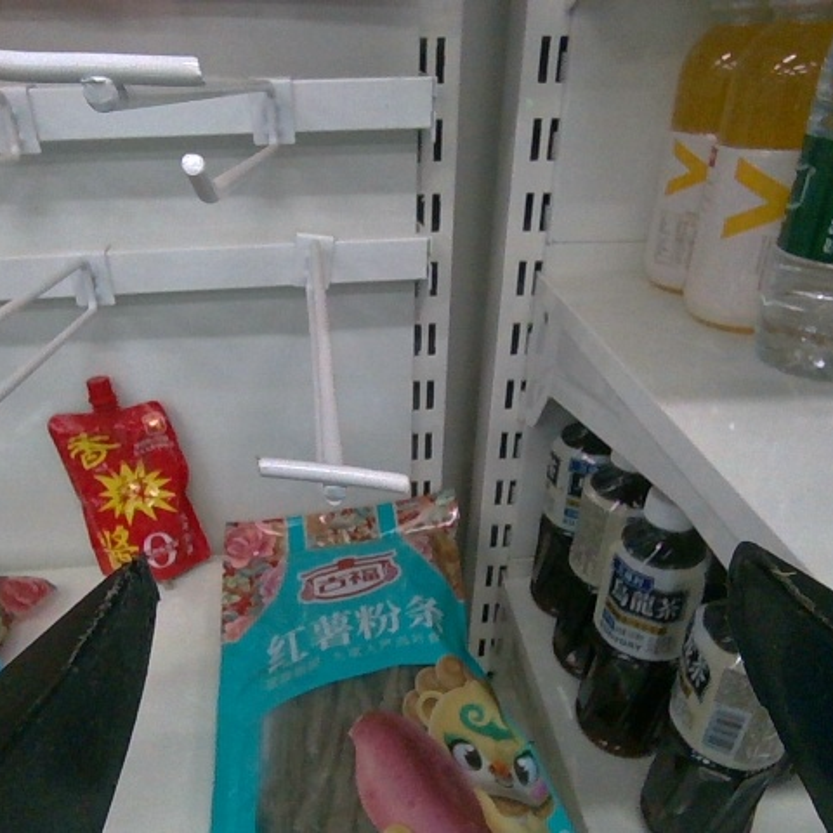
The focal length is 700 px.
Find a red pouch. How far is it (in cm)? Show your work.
Pixel: (125, 464)
Edge pixels: (93, 379), (167, 578)
Apparent size = sqrt((167 - 93)**2 + (578 - 379)**2) = 212 px
True size ~ 17.4 cm
Depth = focal length * true size / apparent size = 700 * 17.4 / 212 = 57.5 cm
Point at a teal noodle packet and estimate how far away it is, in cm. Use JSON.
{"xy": [361, 719], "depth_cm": 40.9}
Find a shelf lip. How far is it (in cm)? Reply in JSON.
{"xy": [750, 446], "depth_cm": 30.5}
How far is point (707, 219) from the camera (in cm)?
40.5
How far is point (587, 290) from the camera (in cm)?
48.7
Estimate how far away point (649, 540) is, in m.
0.427
